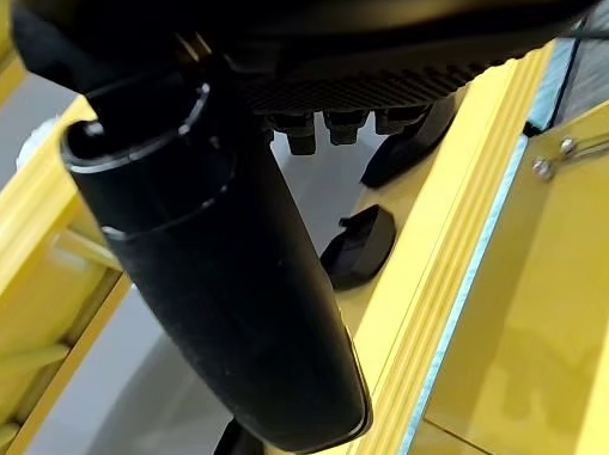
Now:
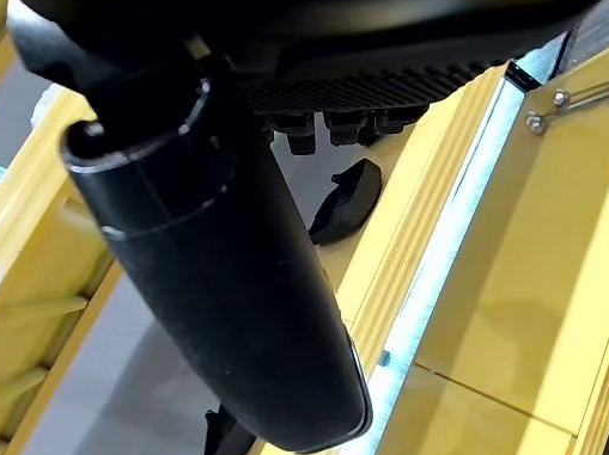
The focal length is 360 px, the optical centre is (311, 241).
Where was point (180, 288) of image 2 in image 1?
on the gripper
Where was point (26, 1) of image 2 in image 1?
on the gripper
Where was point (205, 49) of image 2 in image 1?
on the gripper
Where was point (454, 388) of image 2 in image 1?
[472, 452]
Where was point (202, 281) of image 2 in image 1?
on the gripper
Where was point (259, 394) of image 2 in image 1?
on the gripper
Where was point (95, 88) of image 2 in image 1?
on the gripper
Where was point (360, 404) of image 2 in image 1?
on the gripper
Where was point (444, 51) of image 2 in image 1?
on the gripper
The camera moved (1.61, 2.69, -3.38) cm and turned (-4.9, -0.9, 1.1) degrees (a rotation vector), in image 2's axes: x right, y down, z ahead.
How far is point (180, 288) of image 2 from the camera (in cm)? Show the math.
Match in image 1: it moves with the camera, so can't triangulate
Depth ≈ 6.0 cm
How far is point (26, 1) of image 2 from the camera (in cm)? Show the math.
Match in image 1: it moves with the camera, so can't triangulate
Depth ≈ 4.3 cm
